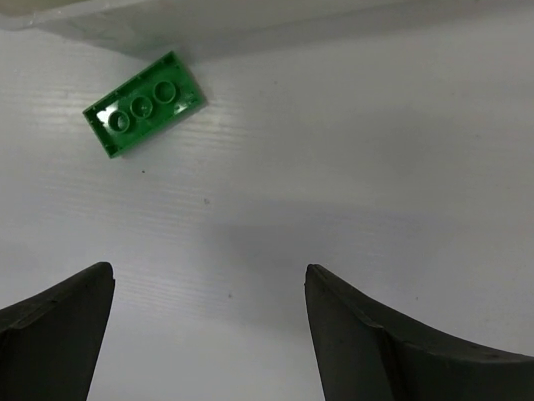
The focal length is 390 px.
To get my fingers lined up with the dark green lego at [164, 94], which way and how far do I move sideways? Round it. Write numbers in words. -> One inch left
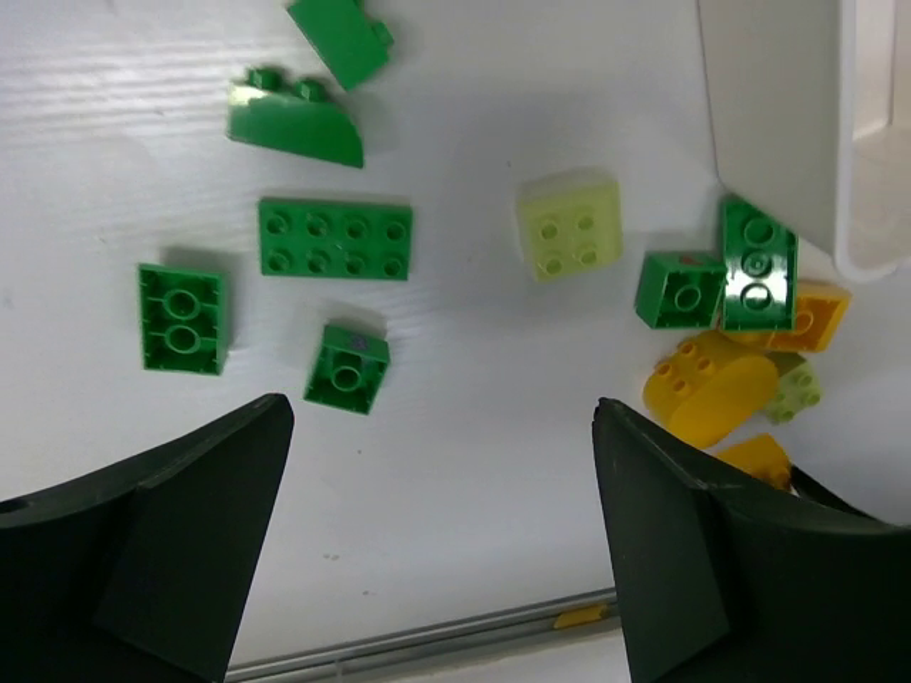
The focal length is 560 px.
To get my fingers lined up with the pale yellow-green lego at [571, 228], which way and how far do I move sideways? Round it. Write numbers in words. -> Two inches right
